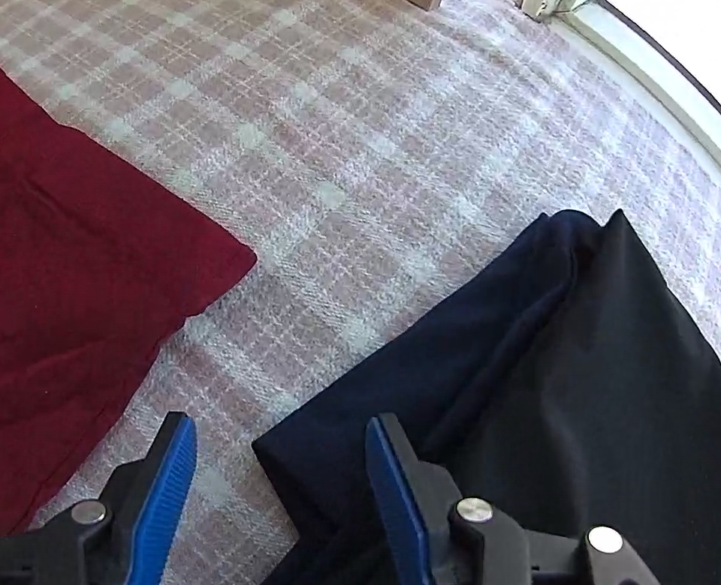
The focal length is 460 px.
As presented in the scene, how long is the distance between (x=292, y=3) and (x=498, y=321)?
212mm

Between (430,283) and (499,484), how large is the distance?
8.7cm

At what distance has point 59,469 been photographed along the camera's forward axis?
12.5cm

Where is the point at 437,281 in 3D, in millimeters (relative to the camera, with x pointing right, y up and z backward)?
(31, 4, -186)

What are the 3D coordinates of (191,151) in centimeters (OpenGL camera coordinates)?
(-7.2, 6.2, -18.5)

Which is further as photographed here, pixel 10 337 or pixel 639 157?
pixel 639 157

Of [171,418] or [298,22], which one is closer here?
[171,418]

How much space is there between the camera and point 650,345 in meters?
0.149

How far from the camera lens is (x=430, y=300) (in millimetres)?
183

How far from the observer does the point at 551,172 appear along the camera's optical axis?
0.726ft

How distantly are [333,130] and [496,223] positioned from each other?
84mm

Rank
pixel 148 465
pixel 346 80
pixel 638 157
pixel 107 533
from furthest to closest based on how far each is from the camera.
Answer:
pixel 638 157 → pixel 346 80 → pixel 148 465 → pixel 107 533

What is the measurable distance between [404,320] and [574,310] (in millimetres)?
65

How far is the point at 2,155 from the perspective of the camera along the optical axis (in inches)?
6.17

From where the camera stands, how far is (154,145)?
0.599 ft

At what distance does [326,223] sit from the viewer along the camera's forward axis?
185 millimetres

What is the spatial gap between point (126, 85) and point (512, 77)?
214 mm

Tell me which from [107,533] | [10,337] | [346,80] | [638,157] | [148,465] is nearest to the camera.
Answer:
[107,533]

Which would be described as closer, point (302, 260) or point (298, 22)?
point (302, 260)

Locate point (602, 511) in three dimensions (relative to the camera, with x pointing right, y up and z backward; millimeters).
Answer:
(82, -68, -123)

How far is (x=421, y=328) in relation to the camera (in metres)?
0.171

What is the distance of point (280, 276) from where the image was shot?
6.82 inches
